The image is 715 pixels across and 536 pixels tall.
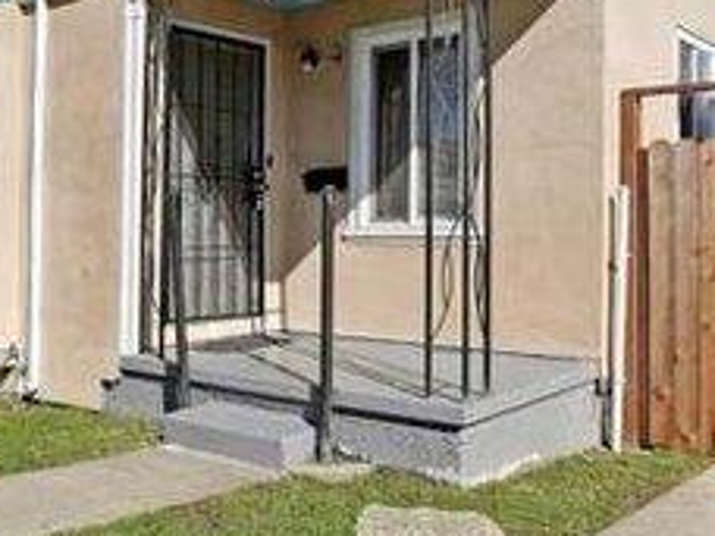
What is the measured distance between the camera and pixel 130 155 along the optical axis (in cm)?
917

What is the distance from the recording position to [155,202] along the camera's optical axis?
9.16m

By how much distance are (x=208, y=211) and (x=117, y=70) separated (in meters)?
1.60

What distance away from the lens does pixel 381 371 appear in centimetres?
814

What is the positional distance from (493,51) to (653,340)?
106 inches

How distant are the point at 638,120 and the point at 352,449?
3.50 metres

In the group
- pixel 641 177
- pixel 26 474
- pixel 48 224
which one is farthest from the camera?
pixel 48 224

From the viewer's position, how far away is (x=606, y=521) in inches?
242

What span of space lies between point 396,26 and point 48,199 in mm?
3846

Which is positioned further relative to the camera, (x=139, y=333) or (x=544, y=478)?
(x=139, y=333)

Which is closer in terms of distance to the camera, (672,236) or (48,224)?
(672,236)

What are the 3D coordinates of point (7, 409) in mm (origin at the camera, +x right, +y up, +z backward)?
(-3414, -1367, -9816)

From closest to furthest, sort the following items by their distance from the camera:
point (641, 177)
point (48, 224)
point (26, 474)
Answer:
point (26, 474) → point (641, 177) → point (48, 224)

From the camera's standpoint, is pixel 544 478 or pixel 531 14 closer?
pixel 544 478

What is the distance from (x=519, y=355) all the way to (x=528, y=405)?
1118 millimetres

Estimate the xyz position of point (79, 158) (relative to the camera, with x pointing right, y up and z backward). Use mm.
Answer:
(-2689, 1066, -9694)

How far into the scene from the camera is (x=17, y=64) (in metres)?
10.4

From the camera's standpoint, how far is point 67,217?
9846mm

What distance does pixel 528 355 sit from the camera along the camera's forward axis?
8398 millimetres

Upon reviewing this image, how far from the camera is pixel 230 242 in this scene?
10131 mm

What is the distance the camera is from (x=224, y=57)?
1000 cm

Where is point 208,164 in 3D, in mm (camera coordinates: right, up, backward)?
(-1464, 1017, -9870)

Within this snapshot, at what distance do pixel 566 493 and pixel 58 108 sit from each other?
621cm
